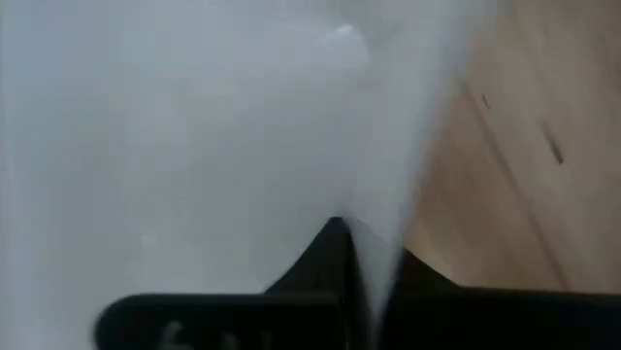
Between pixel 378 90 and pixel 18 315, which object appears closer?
pixel 378 90

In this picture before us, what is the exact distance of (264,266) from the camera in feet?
0.38

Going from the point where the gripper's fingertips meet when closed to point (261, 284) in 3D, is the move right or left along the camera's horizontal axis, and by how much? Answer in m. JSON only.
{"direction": "left", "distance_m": 0.029}

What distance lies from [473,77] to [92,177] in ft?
0.44

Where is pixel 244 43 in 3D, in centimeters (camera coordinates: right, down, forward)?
(-2.2, -4.3, 10.1)

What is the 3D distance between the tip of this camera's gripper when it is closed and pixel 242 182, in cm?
3.9

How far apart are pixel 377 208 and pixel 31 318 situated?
147mm

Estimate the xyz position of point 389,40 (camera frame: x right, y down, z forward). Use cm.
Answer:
(2.5, -4.3, 9.8)

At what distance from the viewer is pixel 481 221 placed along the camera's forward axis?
0.11m

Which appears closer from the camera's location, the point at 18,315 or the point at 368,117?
the point at 368,117

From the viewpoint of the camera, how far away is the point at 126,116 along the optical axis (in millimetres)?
110

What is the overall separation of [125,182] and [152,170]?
1.2cm

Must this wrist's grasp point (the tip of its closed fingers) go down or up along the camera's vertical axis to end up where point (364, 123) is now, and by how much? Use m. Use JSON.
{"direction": "up", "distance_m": 0.036}

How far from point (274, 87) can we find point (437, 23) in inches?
2.14

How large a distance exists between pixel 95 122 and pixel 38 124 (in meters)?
0.02

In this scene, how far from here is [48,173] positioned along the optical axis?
0.378 feet

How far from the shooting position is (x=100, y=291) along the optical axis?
12.3 centimetres

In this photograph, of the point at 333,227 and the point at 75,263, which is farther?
the point at 75,263

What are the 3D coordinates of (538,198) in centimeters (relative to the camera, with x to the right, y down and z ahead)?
(7.6, 0.7, 10.4)

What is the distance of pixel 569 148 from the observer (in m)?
0.10

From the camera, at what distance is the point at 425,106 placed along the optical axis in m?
0.10

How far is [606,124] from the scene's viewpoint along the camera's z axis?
9.8 centimetres

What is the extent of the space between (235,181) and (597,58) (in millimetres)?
120

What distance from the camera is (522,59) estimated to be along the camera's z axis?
0.313 ft

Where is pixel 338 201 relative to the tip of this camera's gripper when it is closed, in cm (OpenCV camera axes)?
(-0.1, -1.0, 0.1)
